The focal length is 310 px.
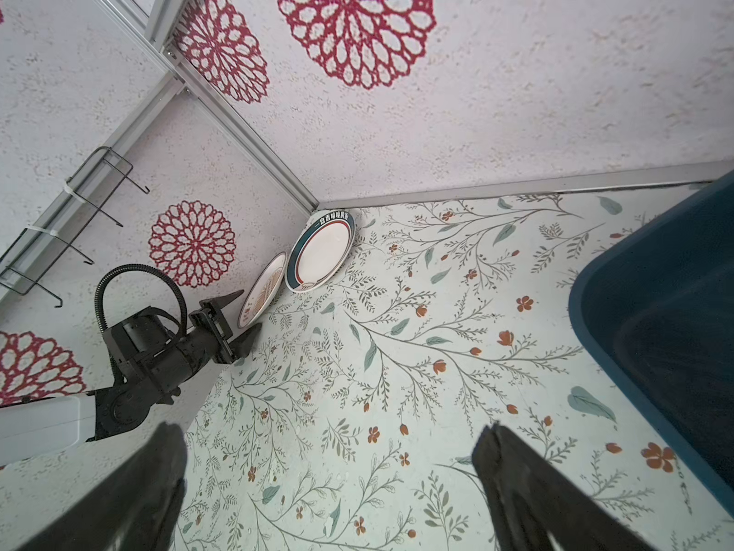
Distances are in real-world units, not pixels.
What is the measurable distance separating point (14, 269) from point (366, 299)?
1.715ft

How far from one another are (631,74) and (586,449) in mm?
313

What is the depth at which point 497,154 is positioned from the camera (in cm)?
43.7

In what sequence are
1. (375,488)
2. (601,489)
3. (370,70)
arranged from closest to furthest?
(601,489) → (375,488) → (370,70)

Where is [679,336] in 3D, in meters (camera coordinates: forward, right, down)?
(0.253, 0.231, 0.042)

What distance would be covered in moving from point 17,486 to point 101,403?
0.31 m

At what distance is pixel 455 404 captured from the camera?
32.5 centimetres

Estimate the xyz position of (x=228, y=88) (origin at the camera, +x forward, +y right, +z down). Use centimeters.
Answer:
(56.0, -26.7, -33.7)

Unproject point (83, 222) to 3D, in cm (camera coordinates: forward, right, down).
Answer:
(46.2, -46.9, -8.2)

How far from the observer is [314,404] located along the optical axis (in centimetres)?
42.7

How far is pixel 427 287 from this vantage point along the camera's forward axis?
0.42 meters

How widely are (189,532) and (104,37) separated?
756 millimetres

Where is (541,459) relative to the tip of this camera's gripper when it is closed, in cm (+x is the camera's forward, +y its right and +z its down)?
(-1.2, 5.3, -0.5)

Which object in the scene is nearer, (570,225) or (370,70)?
(570,225)

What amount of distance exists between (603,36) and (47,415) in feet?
2.23

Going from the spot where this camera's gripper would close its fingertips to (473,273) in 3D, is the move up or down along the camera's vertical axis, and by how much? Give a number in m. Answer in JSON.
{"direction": "up", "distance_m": 0.051}

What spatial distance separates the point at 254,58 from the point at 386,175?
0.928ft

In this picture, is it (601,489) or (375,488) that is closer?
(601,489)

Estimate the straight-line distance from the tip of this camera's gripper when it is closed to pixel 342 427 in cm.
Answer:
31.8

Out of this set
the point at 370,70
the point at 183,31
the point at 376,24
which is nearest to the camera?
the point at 376,24

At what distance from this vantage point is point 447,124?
42.9 cm

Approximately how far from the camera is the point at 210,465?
0.48 metres

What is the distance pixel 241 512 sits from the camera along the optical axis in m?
0.41

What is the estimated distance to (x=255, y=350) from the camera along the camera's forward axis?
57.6 centimetres

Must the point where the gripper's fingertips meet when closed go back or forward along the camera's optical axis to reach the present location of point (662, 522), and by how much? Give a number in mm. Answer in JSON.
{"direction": "forward", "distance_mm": 124}

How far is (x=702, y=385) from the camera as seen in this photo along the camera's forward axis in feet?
0.77

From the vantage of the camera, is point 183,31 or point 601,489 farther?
point 183,31
